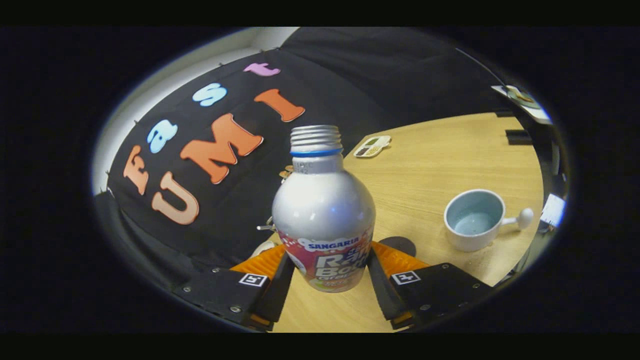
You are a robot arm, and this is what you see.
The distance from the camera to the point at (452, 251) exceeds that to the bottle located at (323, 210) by 0.066 m.
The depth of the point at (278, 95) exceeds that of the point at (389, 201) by 0.242 m.
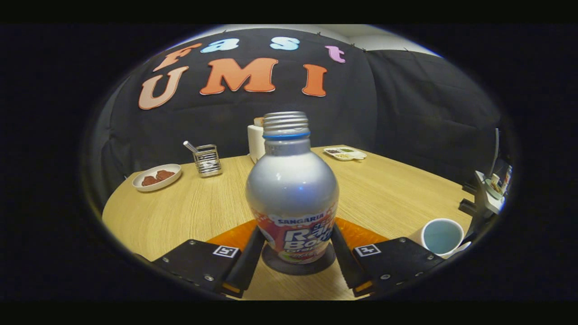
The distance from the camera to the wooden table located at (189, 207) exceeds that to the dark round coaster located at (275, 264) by 0.086 m.
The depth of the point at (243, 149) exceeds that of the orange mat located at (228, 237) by 0.475 m.
